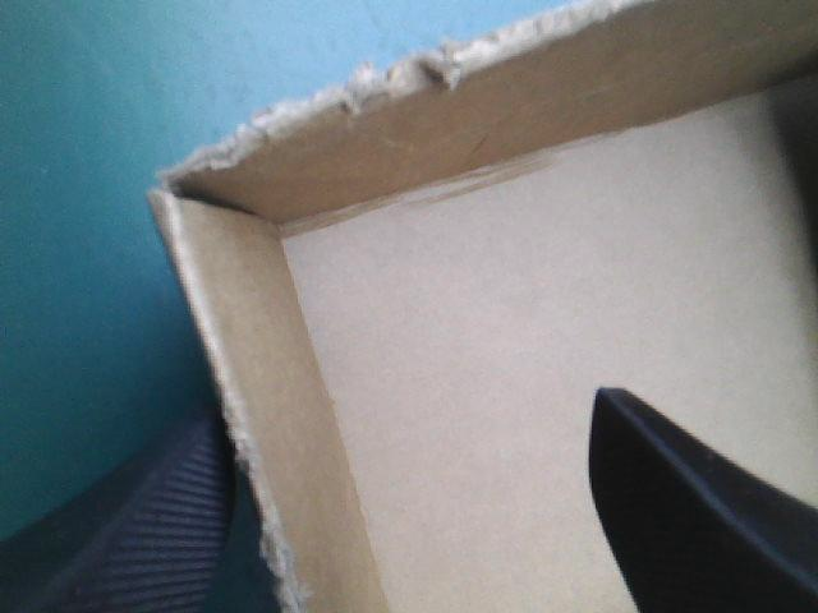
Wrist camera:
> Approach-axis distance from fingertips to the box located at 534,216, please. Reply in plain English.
In the gripper's forward direction, the gap from the tips to the box located at 534,216 measures 10.1 cm.
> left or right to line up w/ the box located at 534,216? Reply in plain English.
Relative to my fingers, the box located at 534,216 is on my right.
